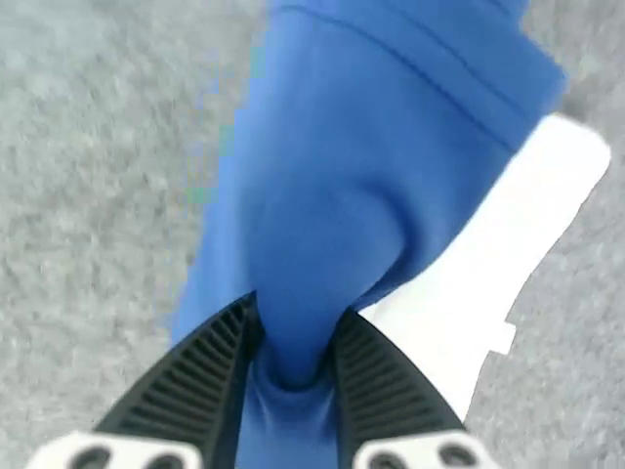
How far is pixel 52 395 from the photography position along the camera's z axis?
0.245 m

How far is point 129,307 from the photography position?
239 millimetres

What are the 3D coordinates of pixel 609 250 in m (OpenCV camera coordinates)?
(0.158, 0.009, 0.243)

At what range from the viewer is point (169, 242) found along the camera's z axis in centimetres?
23.4

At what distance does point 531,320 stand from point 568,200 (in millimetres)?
75

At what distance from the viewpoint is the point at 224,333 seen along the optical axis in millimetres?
110

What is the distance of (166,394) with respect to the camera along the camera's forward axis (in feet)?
0.289

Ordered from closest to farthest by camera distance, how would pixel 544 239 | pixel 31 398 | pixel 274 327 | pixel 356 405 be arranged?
pixel 356 405
pixel 274 327
pixel 544 239
pixel 31 398

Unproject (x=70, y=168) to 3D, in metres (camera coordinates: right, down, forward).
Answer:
(-0.129, -0.034, 0.227)

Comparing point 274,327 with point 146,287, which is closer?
point 274,327

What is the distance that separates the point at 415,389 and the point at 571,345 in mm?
203

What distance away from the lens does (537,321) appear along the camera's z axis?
0.816 ft

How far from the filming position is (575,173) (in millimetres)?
206

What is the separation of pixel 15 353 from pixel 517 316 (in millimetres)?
278

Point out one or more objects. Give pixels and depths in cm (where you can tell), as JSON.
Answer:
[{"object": "blue shirt", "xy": [371, 147]}, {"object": "table", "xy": [89, 117], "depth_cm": 22.3}, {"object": "white shirt", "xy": [493, 283], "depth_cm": 22.1}]

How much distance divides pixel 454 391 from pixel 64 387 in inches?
8.29

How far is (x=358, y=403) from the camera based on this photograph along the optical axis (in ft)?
0.294

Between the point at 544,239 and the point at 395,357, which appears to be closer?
the point at 395,357
